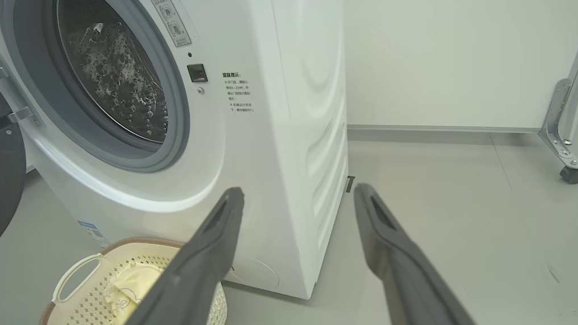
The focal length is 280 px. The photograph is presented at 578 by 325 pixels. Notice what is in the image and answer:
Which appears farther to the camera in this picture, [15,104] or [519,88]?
[519,88]

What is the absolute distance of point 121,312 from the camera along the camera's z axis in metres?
0.509

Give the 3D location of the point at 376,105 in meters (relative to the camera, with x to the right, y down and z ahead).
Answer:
(0.297, -0.197, 0.950)

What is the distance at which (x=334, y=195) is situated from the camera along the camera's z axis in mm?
670

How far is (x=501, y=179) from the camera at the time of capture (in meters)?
0.777

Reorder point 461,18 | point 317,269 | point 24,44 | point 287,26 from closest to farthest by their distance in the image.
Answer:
point 287,26
point 24,44
point 317,269
point 461,18

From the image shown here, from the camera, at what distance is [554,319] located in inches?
18.30

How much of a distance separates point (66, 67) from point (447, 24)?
891 millimetres

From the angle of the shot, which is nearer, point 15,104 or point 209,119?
point 209,119

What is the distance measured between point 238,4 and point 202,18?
4.3 cm

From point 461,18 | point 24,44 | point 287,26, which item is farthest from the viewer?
point 461,18

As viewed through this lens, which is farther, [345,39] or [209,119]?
[345,39]

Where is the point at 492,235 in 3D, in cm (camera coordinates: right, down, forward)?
(46.8, 16.8, 62.8)

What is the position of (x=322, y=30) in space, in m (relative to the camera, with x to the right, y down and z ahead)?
(0.053, -0.213, 0.446)

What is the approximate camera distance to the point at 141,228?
587 millimetres

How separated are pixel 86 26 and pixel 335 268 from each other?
657 mm

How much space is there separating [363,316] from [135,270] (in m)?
0.436

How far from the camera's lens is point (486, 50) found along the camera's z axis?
75.8cm

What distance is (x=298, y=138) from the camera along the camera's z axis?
1.309ft

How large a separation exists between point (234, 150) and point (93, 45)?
33.3cm

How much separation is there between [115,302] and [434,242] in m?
0.667

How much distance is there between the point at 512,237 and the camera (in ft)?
2.018

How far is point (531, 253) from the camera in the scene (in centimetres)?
57.5
